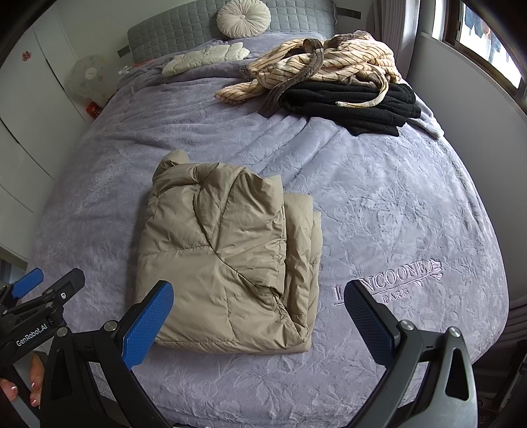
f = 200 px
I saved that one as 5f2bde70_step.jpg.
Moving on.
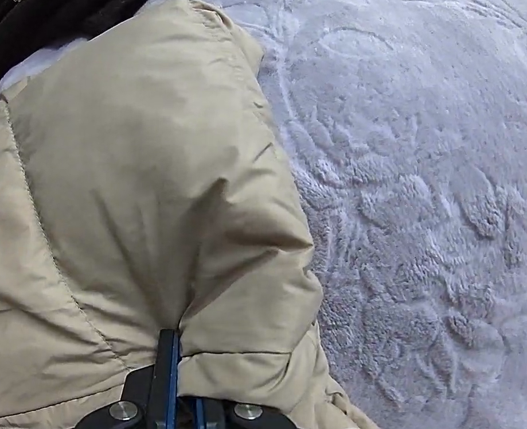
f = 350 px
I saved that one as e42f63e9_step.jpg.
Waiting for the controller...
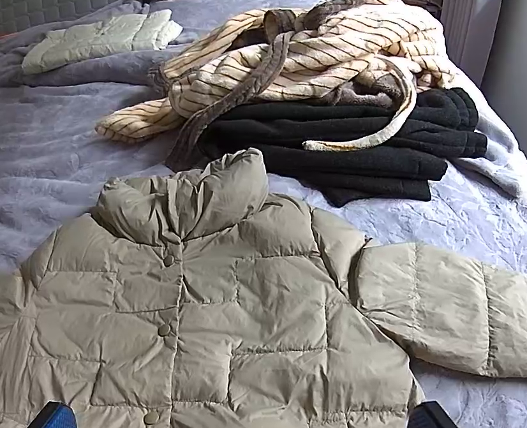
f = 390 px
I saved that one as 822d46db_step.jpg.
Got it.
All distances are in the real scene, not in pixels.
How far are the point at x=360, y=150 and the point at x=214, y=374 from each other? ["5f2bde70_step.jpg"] The distance of the point at x=360, y=150 from the point at x=214, y=374 is about 57.6 centimeters.
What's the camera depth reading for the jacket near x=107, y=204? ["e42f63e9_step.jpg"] The distance between the lens and the jacket near x=107, y=204 is 11.4 centimeters.
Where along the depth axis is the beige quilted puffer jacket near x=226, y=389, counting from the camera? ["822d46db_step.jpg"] The depth of the beige quilted puffer jacket near x=226, y=389 is 35.6 centimeters.
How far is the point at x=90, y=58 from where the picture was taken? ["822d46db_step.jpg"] The image puts the point at x=90, y=58 at a depth of 100.2 centimeters.
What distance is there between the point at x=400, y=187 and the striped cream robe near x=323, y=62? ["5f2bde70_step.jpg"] The distance from the point at x=400, y=187 to the striped cream robe near x=323, y=62 is 40.7 centimeters.
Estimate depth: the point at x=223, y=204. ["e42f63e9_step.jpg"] Measured from the camera, the point at x=223, y=204 is 9.9 centimeters away.
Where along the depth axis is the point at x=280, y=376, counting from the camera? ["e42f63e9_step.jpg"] The point at x=280, y=376 appears at a camera distance of 8.3 centimeters.
